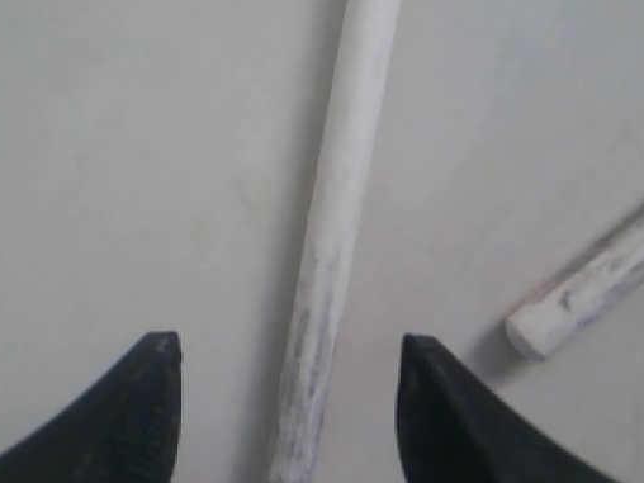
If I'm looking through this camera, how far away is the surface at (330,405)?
Approximately 18.9 centimeters.
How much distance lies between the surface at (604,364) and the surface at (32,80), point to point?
Approximately 18.5 centimeters.
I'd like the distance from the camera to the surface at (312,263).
Approximately 18.4 centimeters.
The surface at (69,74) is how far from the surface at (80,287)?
Approximately 6.2 centimeters.
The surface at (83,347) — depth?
Approximately 18.5 centimeters.
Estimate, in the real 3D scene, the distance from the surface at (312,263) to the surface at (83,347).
Approximately 7.3 centimeters.
